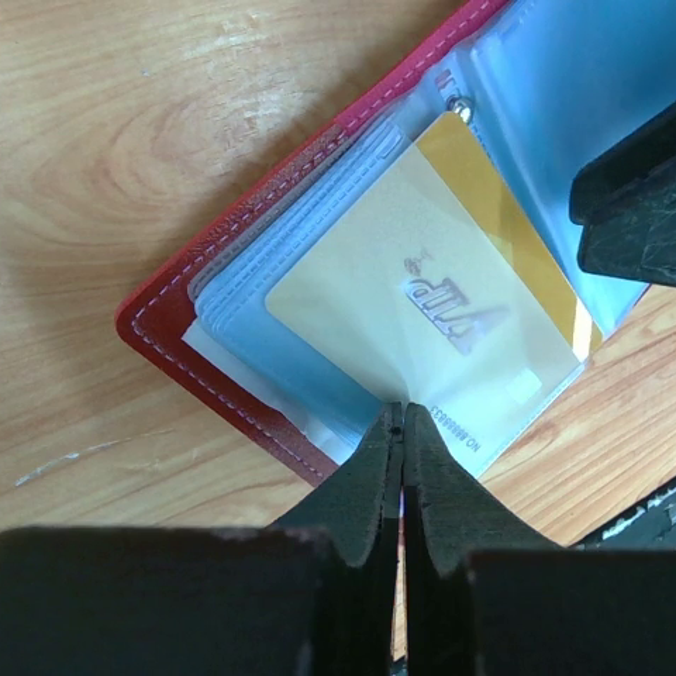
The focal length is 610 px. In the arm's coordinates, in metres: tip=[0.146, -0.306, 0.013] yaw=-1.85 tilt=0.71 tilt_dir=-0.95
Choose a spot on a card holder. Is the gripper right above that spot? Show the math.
Card holder: at (506, 59)
Spot straight below the gripper: (383, 399)
Error right in the image ≈ 0.022 m
Error up in the image ≈ 0.080 m
Image right, in the arm's axes = (cos(yaw), sin(yaw)) = (cos(-1.85), sin(-1.85)) = (-0.276, -0.961)
Image up, in the arm's axes = (-sin(yaw), cos(yaw)) = (0.961, -0.276)
Move = error right × image right + error up × image up = 0.022 × (-0.276, -0.961) + 0.080 × (0.961, -0.276) = (0.071, -0.043) m
New position = tip + move = (0.146, -0.306) + (0.071, -0.043) = (0.217, -0.349) m
Length of the move = √(0.071² + (-0.043)²) = 0.083 m
Lined up (within 0.02 m)? 0.083 ≥ 0.02, so no
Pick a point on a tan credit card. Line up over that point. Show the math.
Tan credit card: at (431, 299)
Spot straight below the gripper: (383, 399)
Error right in the image ≈ 0.006 m
Error up in the image ≈ 0.030 m
Image right, in the arm's axes = (cos(yaw), sin(yaw)) = (cos(-1.85), sin(-1.85)) = (-0.276, -0.961)
Image up, in the arm's axes = (-sin(yaw), cos(yaw)) = (0.961, -0.276)
Move = error right × image right + error up × image up = 0.006 × (-0.276, -0.961) + 0.030 × (0.961, -0.276) = (0.027, -0.014) m
New position = tip + move = (0.146, -0.306) + (0.027, -0.014) = (0.173, -0.320) m
Length of the move = √(0.027² + (-0.014)²) = 0.030 m
Lined up before the move (within 0.02 m)? 0.030 ≥ 0.02, so no
